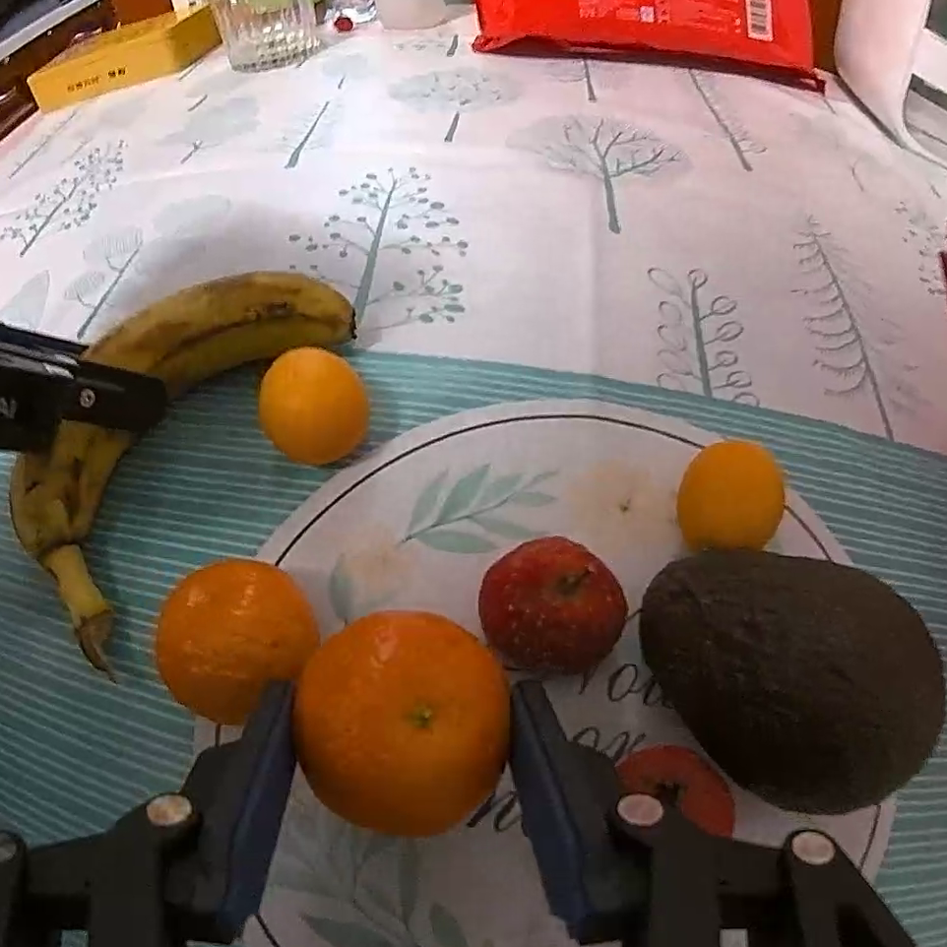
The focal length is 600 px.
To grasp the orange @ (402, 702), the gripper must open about 40 mm.
